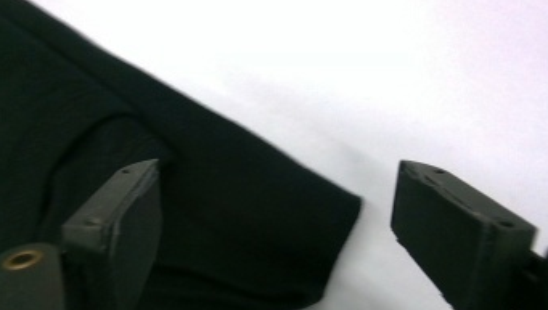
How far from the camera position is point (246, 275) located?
0.12 meters

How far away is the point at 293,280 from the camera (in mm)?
139

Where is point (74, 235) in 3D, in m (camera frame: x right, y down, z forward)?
(-0.037, 0.015, 0.062)

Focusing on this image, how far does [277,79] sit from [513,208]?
11.6 centimetres

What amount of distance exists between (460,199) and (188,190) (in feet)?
0.32

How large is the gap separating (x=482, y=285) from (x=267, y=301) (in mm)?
73

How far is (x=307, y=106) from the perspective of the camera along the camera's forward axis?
166 millimetres

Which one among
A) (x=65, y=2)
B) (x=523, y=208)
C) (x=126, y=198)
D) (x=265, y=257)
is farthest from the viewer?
(x=65, y=2)

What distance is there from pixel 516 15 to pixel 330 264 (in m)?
0.16

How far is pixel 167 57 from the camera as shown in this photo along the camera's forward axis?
173 millimetres

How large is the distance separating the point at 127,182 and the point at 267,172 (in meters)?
0.08

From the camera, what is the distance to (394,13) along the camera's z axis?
0.612 feet

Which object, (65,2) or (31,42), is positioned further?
(65,2)

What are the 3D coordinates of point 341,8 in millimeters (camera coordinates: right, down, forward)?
(35, -77, 187)

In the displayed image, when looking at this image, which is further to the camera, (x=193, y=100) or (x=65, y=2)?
(x=65, y=2)

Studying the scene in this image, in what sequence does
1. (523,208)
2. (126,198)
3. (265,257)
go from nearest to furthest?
1. (126,198)
2. (265,257)
3. (523,208)

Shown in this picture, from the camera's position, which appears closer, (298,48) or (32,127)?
(32,127)

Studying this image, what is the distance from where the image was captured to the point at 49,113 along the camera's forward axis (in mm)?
149

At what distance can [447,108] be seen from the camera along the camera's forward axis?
0.553ft

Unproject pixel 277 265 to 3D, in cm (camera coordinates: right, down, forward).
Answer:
(0.1, 4.5, 14.1)

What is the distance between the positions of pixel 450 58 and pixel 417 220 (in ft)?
0.39

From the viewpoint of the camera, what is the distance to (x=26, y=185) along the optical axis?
5.33 inches

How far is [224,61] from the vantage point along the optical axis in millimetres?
173
